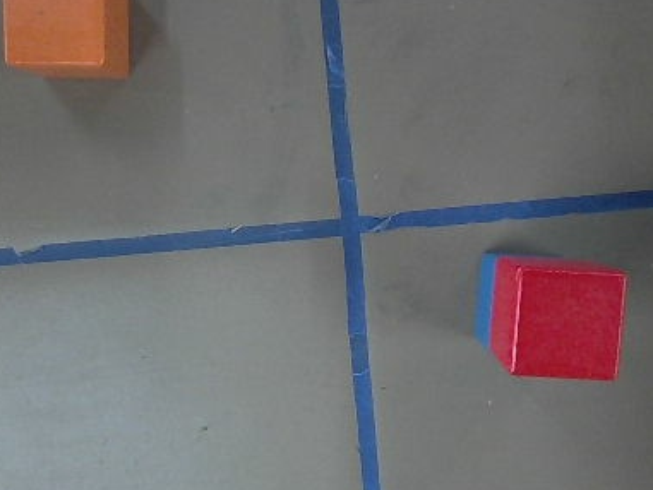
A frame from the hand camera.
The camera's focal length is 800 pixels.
point (x=319, y=2) depth estimate: 43.5 cm
point (x=35, y=127) depth estimate: 44.3 cm
shallower of point (x=40, y=23) and point (x=633, y=484): point (x=40, y=23)
